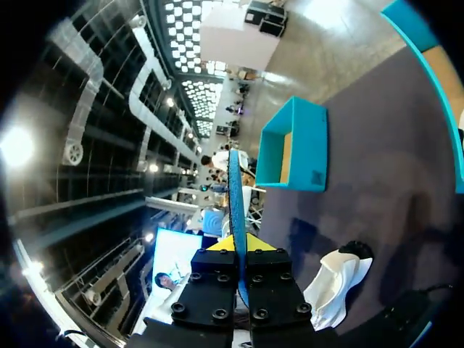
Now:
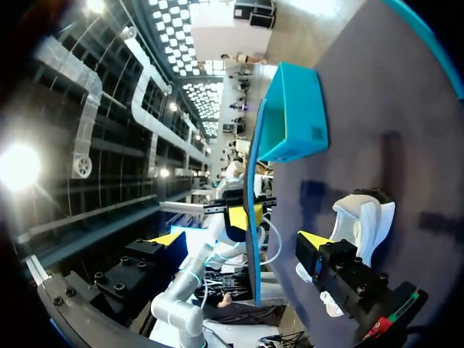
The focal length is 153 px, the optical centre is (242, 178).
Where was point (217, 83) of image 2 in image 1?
[216, 84]
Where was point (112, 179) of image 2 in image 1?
[101, 169]
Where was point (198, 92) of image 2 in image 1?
[196, 90]
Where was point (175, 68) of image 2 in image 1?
[177, 63]
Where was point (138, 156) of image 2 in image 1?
[129, 149]
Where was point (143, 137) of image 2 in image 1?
[136, 129]
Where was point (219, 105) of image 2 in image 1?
[215, 106]
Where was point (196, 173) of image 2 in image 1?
[185, 171]
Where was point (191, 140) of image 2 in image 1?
[183, 137]
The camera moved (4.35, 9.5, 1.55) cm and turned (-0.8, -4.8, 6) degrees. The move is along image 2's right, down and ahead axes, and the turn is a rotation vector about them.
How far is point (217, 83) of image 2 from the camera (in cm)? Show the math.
Same point in image 1: (216, 84)
Lens distortion: too large to triangulate
Depth by eye ≈ 651.5 cm
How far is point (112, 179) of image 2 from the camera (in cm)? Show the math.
Same point in image 1: (101, 169)
Lens distortion: too large to triangulate
Depth by eye ≈ 409.8 cm
